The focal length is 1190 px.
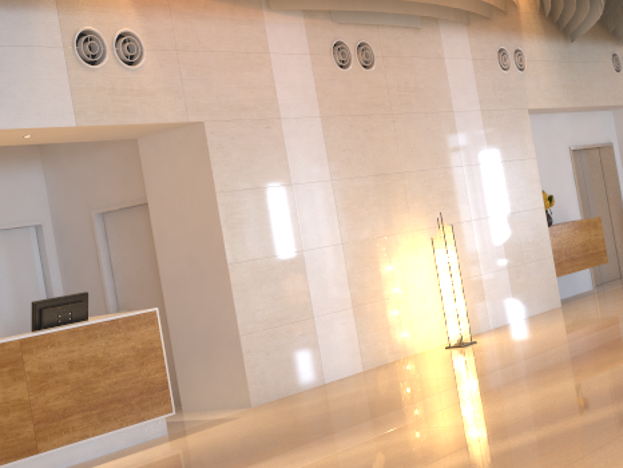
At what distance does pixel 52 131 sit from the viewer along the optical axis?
32.4 ft

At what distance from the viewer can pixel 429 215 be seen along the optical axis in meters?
13.2

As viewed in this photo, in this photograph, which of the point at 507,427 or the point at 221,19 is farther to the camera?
the point at 221,19

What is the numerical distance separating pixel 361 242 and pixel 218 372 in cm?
217

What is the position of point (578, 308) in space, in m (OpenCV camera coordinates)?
(3.30, 0.93, 14.47)

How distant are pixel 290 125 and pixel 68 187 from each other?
2444 mm

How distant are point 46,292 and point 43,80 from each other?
3602 millimetres

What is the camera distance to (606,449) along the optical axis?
632 centimetres

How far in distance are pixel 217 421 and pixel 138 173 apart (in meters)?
2.75

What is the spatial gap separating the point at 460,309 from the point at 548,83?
4463mm

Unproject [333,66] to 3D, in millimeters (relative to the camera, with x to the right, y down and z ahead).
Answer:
(231, -1736, 12282)

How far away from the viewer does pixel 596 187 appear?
1783 centimetres

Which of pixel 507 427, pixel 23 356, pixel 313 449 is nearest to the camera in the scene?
pixel 507 427

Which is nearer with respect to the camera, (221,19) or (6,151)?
(221,19)

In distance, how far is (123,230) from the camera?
1212cm

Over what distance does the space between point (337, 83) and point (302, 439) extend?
480 cm

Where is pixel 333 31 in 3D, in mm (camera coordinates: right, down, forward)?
(232, -2111, 12358)

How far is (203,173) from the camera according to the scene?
10.9 metres

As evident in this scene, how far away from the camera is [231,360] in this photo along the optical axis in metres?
10.9

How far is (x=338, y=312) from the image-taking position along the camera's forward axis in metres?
11.8

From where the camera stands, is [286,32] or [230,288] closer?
[230,288]

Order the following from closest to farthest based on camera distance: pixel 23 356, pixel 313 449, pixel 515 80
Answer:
pixel 313 449, pixel 23 356, pixel 515 80

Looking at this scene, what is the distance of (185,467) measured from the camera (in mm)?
8346
